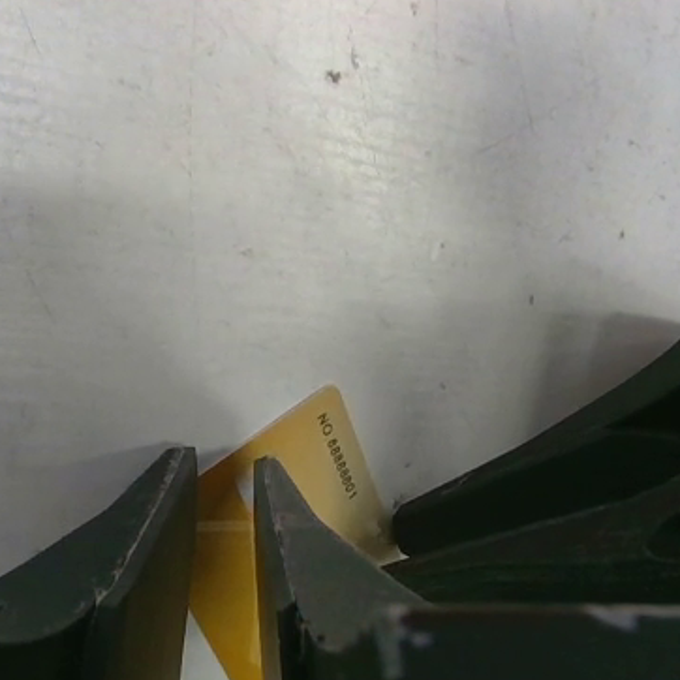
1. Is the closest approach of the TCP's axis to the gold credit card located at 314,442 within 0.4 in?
nope
